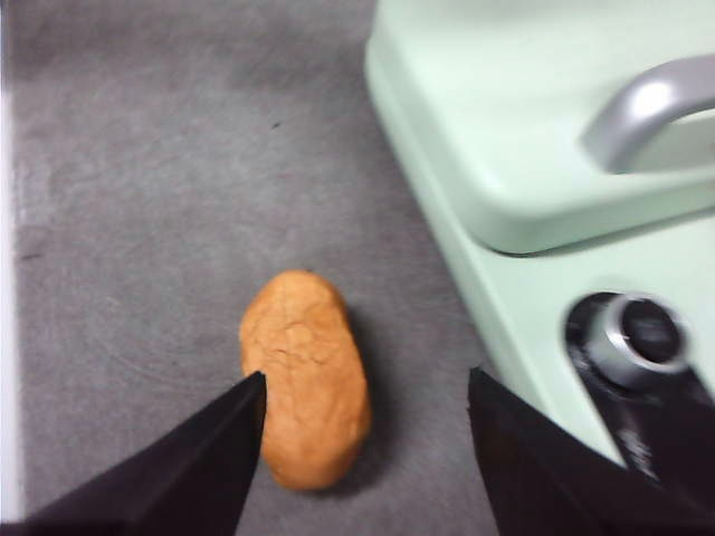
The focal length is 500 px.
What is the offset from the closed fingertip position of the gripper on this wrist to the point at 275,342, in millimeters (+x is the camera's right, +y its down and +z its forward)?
(-39, 2, 85)

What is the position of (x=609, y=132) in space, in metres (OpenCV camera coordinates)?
(0.096, -0.053, 0.200)

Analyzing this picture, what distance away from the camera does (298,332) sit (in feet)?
0.692

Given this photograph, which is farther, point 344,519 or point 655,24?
point 655,24

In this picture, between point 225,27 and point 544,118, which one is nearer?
point 544,118

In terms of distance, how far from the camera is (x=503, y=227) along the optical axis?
8.25 inches

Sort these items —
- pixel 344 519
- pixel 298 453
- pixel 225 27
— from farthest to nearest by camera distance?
pixel 225 27 > pixel 344 519 > pixel 298 453

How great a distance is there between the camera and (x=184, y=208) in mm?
287

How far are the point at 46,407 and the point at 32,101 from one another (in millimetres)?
199

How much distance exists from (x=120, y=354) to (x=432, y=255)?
16.9 cm

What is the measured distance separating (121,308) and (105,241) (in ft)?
0.139

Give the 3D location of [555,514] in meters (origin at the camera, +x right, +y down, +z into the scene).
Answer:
(0.029, 0.038, 0.078)

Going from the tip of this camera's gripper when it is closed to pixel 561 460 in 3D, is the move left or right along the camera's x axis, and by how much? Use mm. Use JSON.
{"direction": "right", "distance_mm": 30}

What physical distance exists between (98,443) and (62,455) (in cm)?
1.5

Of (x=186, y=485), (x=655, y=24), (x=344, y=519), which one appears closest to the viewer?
(x=186, y=485)

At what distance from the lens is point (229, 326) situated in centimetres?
25.5

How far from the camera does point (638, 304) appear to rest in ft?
0.636

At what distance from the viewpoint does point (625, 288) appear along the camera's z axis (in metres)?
0.221

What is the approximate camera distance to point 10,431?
0.221 metres

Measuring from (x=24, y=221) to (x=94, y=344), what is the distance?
87mm

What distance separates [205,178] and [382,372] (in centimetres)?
15.5

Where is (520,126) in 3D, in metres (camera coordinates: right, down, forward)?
(0.066, -0.060, 0.219)

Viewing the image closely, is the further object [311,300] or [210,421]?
[311,300]

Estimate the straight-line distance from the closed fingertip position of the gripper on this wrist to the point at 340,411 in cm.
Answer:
7.9

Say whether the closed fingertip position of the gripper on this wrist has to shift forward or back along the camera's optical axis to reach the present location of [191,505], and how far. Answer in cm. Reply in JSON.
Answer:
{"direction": "back", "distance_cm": 4.1}

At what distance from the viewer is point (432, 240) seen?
0.291 m

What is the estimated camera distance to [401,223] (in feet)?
0.969
